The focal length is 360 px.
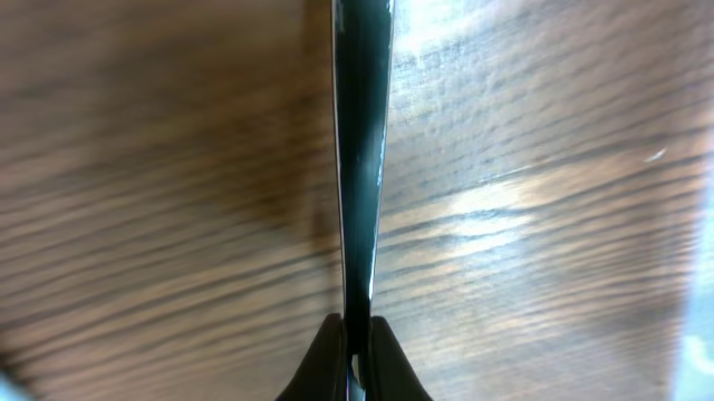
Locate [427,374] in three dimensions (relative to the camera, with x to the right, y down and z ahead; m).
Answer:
(0.027, 0.067, 0.139)

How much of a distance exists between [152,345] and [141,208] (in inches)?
2.10

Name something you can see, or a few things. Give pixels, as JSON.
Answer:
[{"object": "thin dark strip", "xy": [363, 145]}, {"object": "thin dark utensil", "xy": [363, 167]}]

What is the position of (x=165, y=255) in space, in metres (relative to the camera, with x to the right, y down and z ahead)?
(-0.057, 0.016, 0.107)

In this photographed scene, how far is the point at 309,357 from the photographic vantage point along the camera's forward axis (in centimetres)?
7.0

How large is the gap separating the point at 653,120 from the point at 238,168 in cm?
11.5

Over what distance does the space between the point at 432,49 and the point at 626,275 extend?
105 mm

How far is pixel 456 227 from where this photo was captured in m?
0.110

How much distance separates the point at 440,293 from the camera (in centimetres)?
12.2

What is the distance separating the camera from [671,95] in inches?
3.79

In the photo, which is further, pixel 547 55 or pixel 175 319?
pixel 175 319

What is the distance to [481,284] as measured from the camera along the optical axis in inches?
4.77

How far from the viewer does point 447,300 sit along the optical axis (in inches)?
4.85

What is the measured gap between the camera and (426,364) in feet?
0.449

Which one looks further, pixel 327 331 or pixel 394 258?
pixel 394 258

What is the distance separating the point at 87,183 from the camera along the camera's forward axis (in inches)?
3.75

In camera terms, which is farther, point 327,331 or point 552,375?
point 552,375

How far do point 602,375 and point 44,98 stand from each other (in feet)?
0.691
